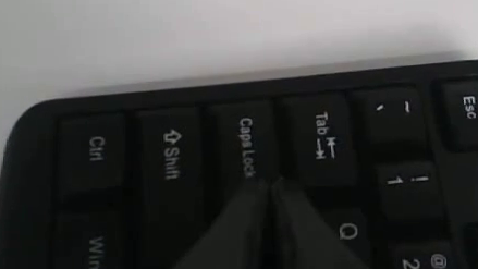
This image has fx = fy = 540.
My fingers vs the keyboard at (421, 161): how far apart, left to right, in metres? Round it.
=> Right by 0.04 m.
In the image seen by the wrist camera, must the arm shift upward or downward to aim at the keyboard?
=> Up.
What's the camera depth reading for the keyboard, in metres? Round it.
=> 0.13 m.
